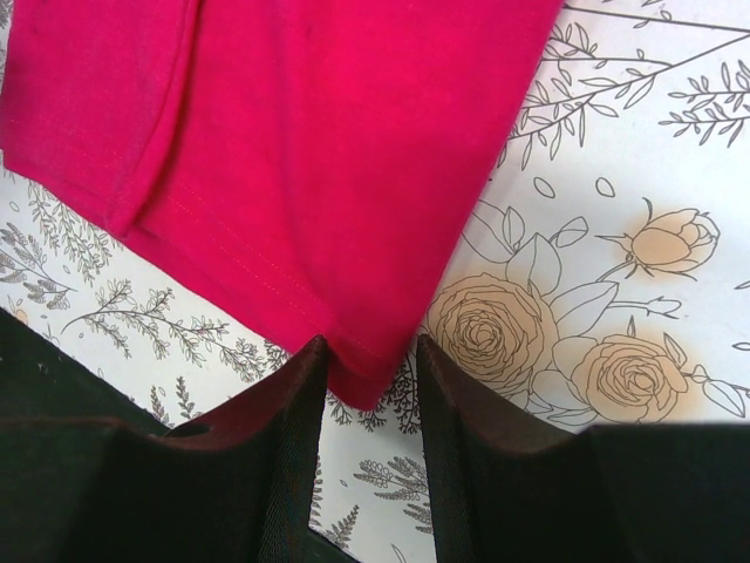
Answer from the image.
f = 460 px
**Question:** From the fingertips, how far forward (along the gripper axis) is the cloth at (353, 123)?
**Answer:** ~4.9 cm

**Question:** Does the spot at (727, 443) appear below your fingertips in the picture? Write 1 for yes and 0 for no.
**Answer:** 1

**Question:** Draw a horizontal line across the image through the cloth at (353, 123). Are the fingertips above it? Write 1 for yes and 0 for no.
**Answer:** 0

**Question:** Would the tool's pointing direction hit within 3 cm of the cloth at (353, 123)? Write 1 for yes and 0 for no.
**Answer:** 0

